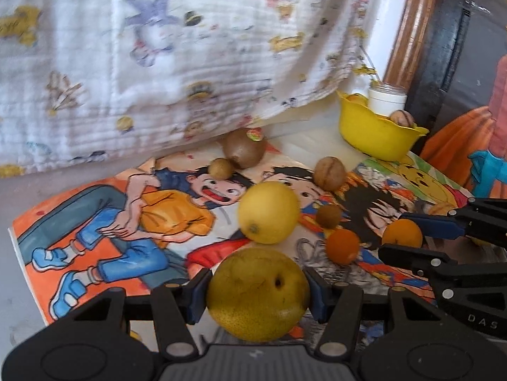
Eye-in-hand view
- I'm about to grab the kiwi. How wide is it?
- 2.3 inches
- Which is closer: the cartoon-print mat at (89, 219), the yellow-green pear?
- the yellow-green pear
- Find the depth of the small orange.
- 6.9 inches
